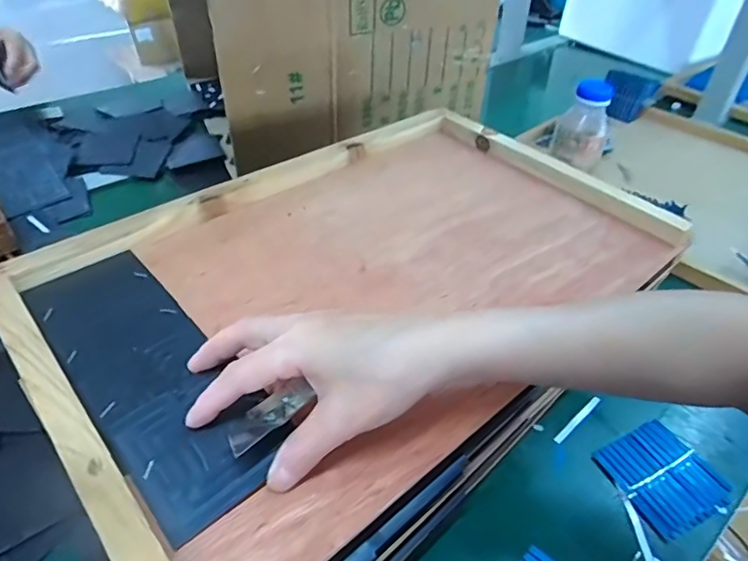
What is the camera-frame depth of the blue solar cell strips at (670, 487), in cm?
40.1
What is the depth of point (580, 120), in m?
0.602
